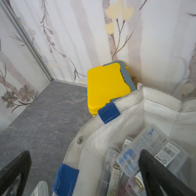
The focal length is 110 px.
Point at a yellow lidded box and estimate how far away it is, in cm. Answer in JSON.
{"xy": [106, 84], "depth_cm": 38.9}
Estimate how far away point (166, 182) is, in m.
0.065
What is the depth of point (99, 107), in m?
0.337
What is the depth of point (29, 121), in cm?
63.8
